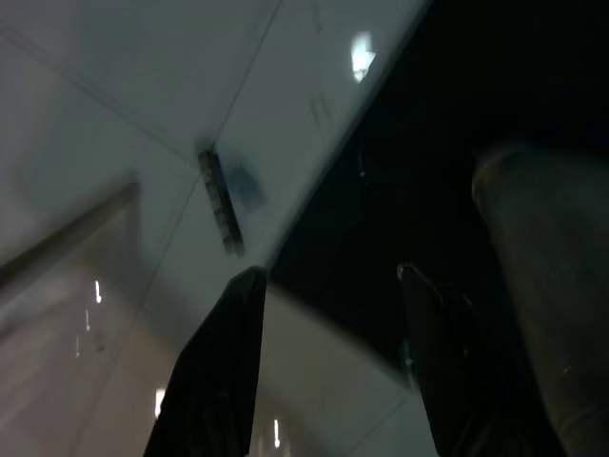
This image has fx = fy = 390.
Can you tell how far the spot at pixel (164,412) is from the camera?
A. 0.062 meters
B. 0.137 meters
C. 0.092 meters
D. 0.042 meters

A

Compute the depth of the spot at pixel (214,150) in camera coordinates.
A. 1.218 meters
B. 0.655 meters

B

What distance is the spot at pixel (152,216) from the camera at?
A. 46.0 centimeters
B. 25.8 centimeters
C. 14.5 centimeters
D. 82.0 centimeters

D

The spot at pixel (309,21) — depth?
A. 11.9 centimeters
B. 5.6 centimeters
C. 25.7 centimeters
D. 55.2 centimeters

D

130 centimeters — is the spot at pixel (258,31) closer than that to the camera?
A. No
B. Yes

B

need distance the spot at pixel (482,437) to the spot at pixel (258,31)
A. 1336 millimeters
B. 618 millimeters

B

